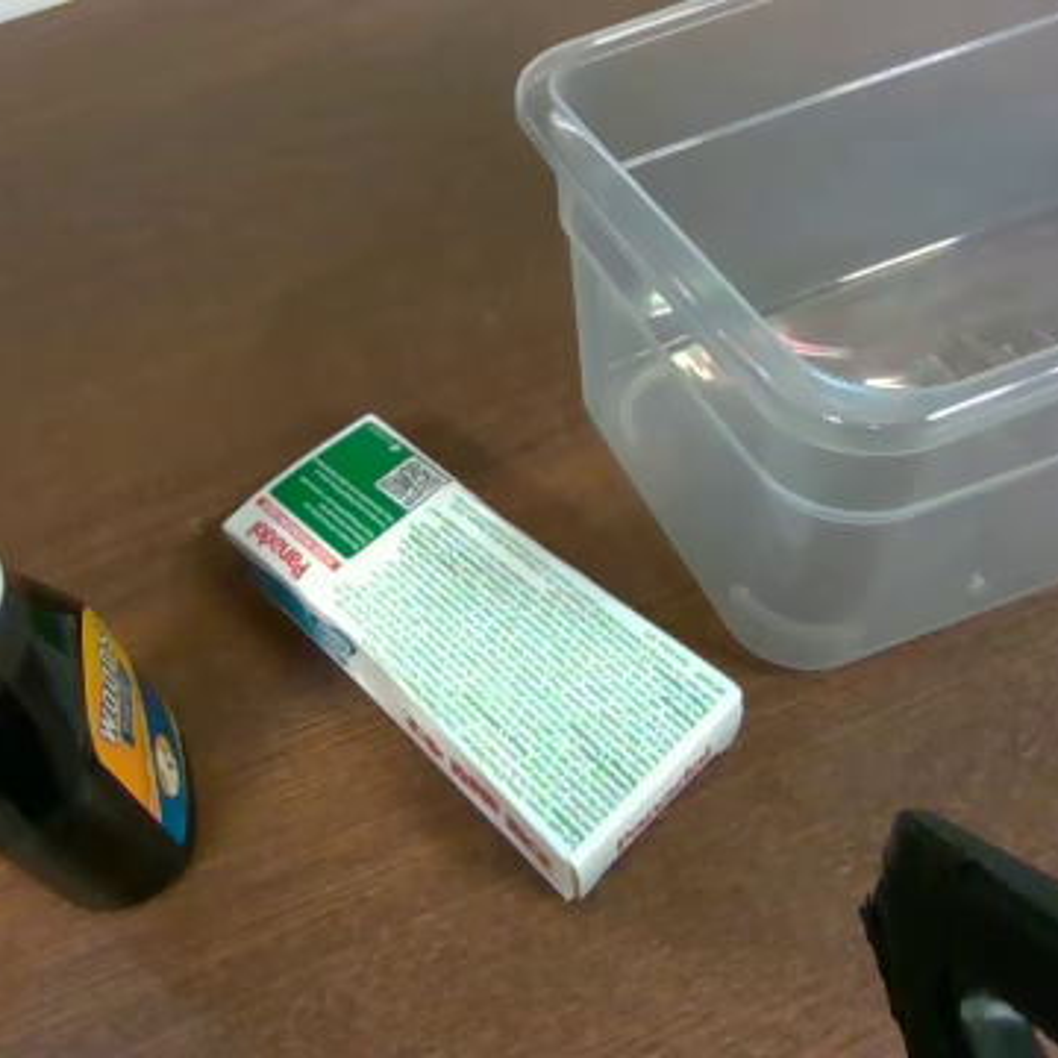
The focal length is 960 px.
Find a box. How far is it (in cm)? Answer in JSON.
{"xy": [559, 706], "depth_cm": 19.8}
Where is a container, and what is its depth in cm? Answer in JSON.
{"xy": [965, 221], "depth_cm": 30.5}
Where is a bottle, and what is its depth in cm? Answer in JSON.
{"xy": [39, 733], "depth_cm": 16.4}
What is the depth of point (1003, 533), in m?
0.202
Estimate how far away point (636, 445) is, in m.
0.255
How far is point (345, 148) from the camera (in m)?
0.388
